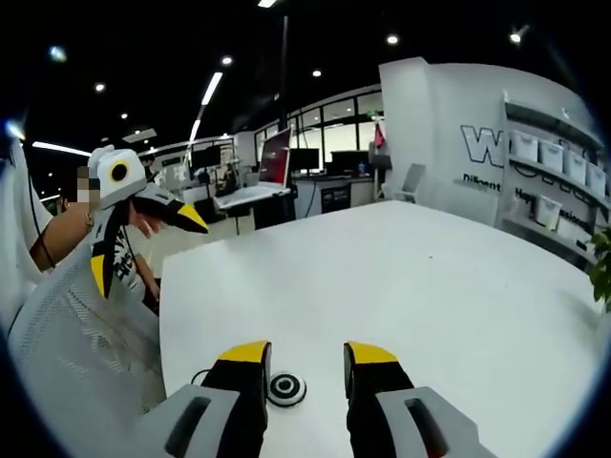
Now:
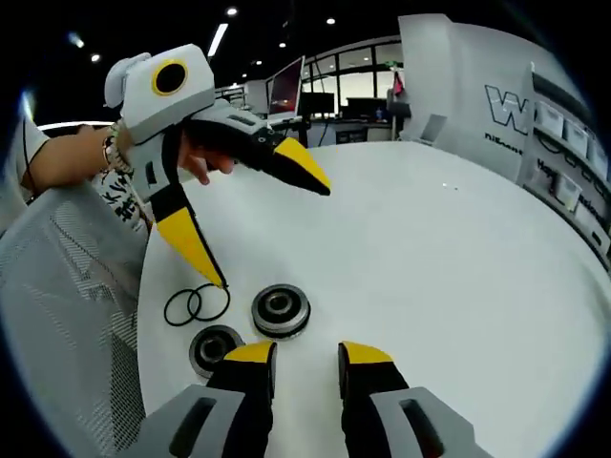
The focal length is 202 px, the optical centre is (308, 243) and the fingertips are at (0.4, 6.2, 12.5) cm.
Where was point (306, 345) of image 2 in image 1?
[305, 411]
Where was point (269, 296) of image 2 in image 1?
[277, 380]
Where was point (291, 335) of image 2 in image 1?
[294, 405]
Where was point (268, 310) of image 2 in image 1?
[277, 390]
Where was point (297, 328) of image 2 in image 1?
[299, 400]
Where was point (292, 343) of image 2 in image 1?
[295, 409]
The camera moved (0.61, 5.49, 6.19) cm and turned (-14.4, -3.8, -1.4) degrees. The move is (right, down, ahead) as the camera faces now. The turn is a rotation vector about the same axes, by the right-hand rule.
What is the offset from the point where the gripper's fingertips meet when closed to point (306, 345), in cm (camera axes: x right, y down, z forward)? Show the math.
Match in image 1: (305, 411)
Lens distortion: too large to triangulate
Depth ≈ 13.1 cm
Right of the camera ≈ -0.1 cm
Down from the camera ≈ 7.3 cm
From the fingertips = (right, down, depth) - fingertips = (-0.1, 7.3, 13.1) - (0.4, 6.2, 12.5) = (-0.5, 1.1, 0.6) cm
Between the fingers? maybe
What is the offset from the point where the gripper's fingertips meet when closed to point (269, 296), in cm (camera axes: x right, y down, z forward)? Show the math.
Match in image 1: (277, 380)
Lens distortion: too large to triangulate
Depth ≈ 14.6 cm
Right of the camera ≈ -2.9 cm
Down from the camera ≈ 4.0 cm
From the fingertips = (right, down, depth) - fingertips = (-2.9, 4.0, 14.6) - (0.4, 6.2, 12.5) = (-3.3, -2.2, 2.1) cm
Between the fingers? no
